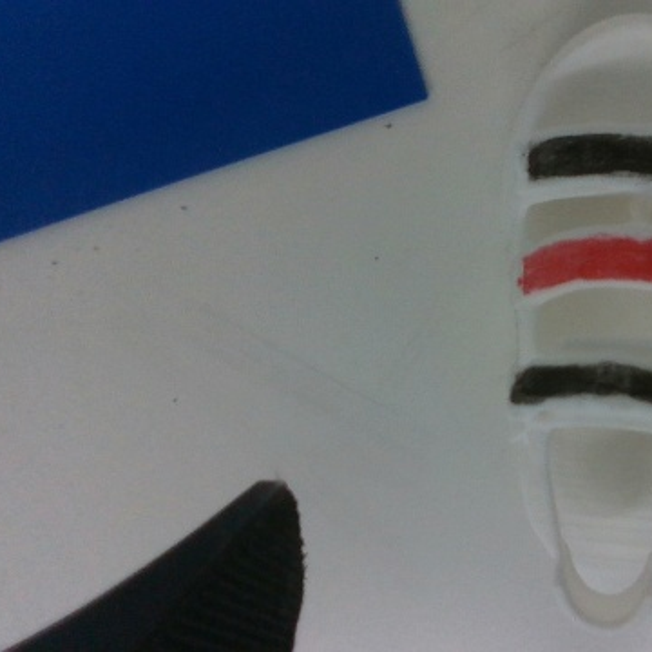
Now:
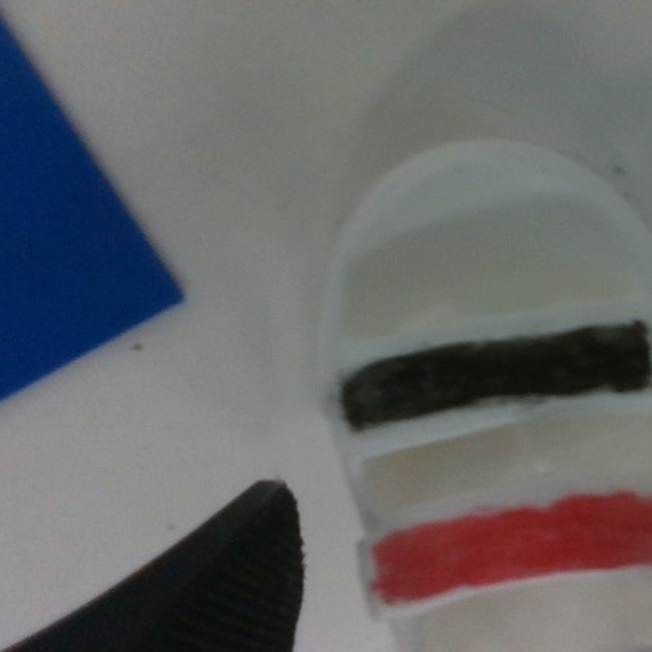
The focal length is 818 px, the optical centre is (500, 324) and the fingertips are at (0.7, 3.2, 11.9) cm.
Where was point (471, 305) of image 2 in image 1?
[627, 116]
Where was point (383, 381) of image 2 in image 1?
[557, 150]
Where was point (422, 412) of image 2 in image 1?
[578, 173]
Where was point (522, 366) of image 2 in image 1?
[648, 155]
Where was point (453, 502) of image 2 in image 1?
[583, 230]
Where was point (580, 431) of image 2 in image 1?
out of view
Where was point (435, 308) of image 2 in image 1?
[600, 114]
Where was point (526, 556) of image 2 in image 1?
[622, 267]
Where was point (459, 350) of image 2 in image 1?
[610, 138]
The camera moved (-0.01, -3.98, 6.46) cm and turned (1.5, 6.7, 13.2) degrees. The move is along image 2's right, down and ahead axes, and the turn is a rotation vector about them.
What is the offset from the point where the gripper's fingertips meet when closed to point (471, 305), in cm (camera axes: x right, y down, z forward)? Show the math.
Match in image 1: (627, 116)
Lens distortion: small
With the camera's turn undone = (627, 116) rotated by (-1.5, -6.7, -13.2) degrees = (483, 128)
Disparity in y = 128 - 305 = -177 px
Pixels from centre = 128 - 324 = -196 px
Depth = (focal length × move down - pixels from centre × move ahead) / disparity = (818 × (-3.98) - (-196) × 6.46) / (-177) = (-3255.64 - (-1266.16)) / (-177) = -1989.48 / (-177) = 11.2 cm
Right of the camera = (x - centre x) × depth / focal length = (471 - 500) × 11.2 / 818 = -0.4 cm
Down from the camera = (y - centre y) × depth / focal length = (305 - 324) × 11.2 / 818 = -0.3 cm
Offset = (right, down, depth) - fingertips = (-0.4, -0.3, 11.2) - (0.7, 3.2, 11.9) = (-1.1, -3.5, -0.7) cm
Between the fingers? no
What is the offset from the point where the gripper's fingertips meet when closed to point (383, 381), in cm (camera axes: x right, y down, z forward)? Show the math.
Match in image 1: (557, 150)
Lens distortion: small
With the camera's turn undone = (557, 150) rotated by (-1.5, -6.7, -13.2) degrees = (423, 174)
Disparity in y = 174 - 381 = -207 px
Pixels from centre = 174 - 324 = -150 px
Depth = (focal length × move down - pixels from centre × move ahead) / disparity = (818 × (-3.98) - (-150) × 6.46) / (-207) = (-3255.64 - (-969)) / (-207) = -2286.64 / (-207) = 11.0 cm
Right of the camera = (x - centre x) × depth / focal length = (383 - 500) × 11.0 / 818 = -1.6 cm
Down from the camera = (y - centre y) × depth / focal length = (381 - 324) × 11.0 / 818 = 0.8 cm
Offset = (right, down, depth) - fingertips = (-1.6, 0.8, 11.0) - (0.7, 3.2, 11.9) = (-2.3, -2.4, -0.9) cm
Between the fingers? no
